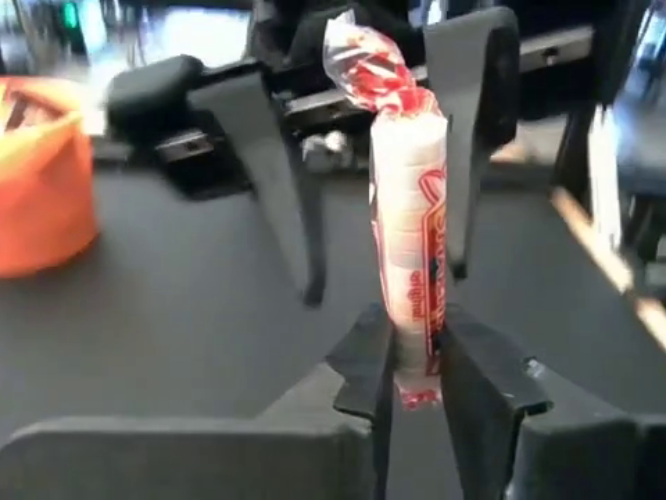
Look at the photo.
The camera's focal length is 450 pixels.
> Measure the straight-line distance from the slim candy roll seen at (408,238) to point (300,407). (Unit: meters)
Answer 'n/a' if you can't see it.
0.037 meters
> How far away from the viewer does point (312,221) sit in meters?
0.153 meters
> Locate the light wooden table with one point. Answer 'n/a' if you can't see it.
n/a
> What's the straight distance from point (508,281) over to point (258,368) in meters?
0.228 meters
